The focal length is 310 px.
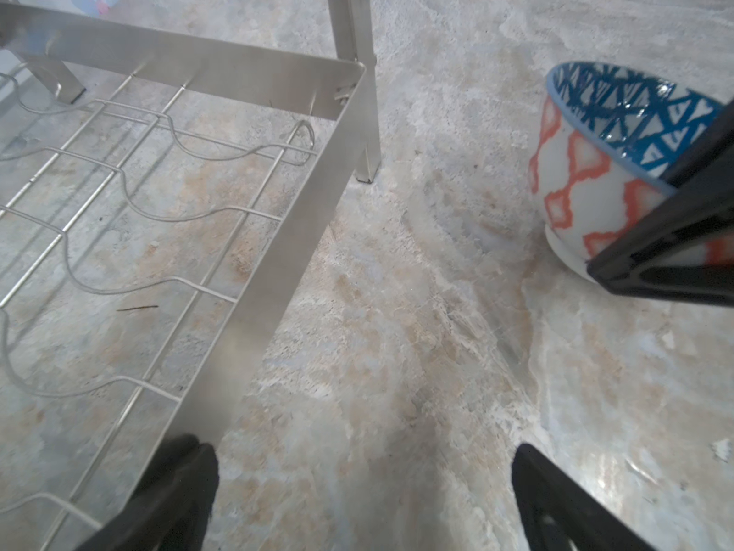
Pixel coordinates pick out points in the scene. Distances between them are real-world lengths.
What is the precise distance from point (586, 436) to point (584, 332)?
4.4 cm

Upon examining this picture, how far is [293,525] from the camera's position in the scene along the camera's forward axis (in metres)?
0.126

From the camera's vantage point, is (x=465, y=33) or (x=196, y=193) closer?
(x=196, y=193)

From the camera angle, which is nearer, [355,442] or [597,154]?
[597,154]

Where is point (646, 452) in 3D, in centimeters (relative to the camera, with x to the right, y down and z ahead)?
(11.6, 6.9, 12.6)

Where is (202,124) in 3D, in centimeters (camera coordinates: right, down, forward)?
(-12.2, -10.5, 23.3)

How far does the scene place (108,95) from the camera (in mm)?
257

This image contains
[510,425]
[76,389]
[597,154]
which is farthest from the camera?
[76,389]

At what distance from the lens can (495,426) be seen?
0.135 m

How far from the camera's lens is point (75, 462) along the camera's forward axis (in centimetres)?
14.3

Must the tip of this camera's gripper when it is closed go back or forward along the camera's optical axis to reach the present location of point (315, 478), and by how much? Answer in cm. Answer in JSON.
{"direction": "forward", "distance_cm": 3.9}

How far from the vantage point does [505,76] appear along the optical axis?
0.227 meters

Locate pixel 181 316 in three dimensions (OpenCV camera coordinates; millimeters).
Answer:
(-100, 21, 166)

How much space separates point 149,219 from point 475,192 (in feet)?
0.676

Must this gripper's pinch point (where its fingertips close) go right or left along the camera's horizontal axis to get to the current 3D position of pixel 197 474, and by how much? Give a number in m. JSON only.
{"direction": "left", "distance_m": 0.044}

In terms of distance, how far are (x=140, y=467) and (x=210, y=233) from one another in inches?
4.66

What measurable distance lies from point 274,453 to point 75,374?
11.7 centimetres

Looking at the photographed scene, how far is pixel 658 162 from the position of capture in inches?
6.14

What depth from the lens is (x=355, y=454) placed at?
5.31 inches

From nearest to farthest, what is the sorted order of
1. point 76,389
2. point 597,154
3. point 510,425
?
point 597,154 < point 510,425 < point 76,389

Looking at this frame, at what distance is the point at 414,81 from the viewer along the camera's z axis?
0.763 feet

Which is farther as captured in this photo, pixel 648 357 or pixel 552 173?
pixel 648 357

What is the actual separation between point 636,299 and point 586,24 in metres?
0.216

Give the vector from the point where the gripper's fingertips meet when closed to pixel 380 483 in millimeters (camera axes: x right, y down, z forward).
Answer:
(7, 30, 37)

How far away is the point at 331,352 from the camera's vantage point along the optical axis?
15.4 centimetres

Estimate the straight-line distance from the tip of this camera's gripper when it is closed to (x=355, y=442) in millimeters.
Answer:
47

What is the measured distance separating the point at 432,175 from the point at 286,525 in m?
0.186
